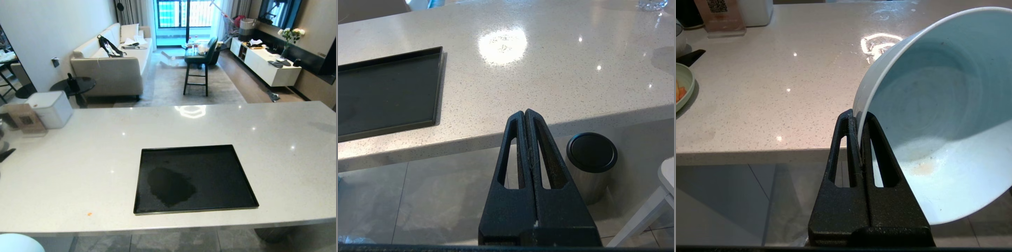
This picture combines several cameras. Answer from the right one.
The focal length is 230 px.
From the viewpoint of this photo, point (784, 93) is 44.1 centimetres away.
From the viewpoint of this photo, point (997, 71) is 16.8 centimetres away.
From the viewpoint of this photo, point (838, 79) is 47.5 centimetres away.
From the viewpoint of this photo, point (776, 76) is 47.8 centimetres away.
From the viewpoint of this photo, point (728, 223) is 63.8 centimetres away.
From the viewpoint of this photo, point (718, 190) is 58.9 centimetres away.
